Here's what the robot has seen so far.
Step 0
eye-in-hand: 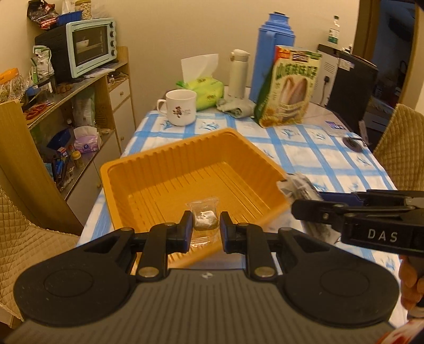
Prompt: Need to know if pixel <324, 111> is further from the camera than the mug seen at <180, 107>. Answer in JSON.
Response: {"answer": true}

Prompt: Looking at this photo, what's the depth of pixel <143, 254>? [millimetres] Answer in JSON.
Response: {"answer_mm": 69}

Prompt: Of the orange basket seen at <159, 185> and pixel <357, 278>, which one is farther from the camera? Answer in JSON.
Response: {"answer": "orange basket seen at <159, 185>"}

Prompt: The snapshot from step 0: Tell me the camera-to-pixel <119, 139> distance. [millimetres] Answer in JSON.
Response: {"answer_mm": 1179}

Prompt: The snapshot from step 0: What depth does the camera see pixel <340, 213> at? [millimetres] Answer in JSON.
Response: {"answer_mm": 118}

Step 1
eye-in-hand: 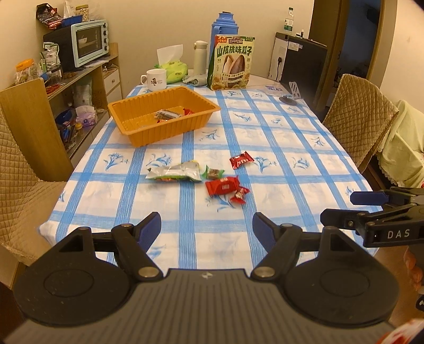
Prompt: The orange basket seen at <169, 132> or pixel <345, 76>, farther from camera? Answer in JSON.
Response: {"answer": "pixel <345, 76>"}

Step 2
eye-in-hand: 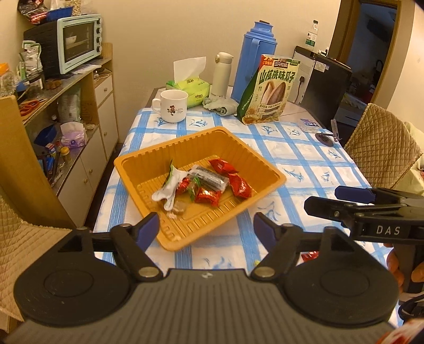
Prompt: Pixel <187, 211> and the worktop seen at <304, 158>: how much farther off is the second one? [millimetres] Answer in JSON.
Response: {"answer_mm": 193}

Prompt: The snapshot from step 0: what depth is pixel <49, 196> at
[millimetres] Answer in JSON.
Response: {"answer_mm": 631}

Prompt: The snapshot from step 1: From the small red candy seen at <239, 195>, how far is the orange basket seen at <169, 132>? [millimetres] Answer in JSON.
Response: {"answer_mm": 252}

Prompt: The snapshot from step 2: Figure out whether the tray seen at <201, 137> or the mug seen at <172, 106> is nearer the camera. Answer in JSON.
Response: {"answer": "tray"}

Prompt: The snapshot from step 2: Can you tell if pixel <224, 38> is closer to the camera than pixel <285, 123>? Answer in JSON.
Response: {"answer": false}

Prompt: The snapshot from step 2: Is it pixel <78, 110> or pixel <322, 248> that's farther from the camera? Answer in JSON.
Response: {"answer": "pixel <78, 110>"}

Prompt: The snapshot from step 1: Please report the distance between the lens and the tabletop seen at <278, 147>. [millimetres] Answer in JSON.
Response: {"answer_mm": 522}

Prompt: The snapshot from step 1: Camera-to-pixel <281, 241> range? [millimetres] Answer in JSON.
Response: {"answer_mm": 79}

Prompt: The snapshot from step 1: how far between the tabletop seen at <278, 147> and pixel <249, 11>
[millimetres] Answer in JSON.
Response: {"answer_mm": 1207}

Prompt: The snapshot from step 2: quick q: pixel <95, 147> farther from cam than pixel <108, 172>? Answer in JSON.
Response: {"answer": false}

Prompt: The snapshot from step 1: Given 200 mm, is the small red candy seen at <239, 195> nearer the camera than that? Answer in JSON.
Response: {"answer": false}

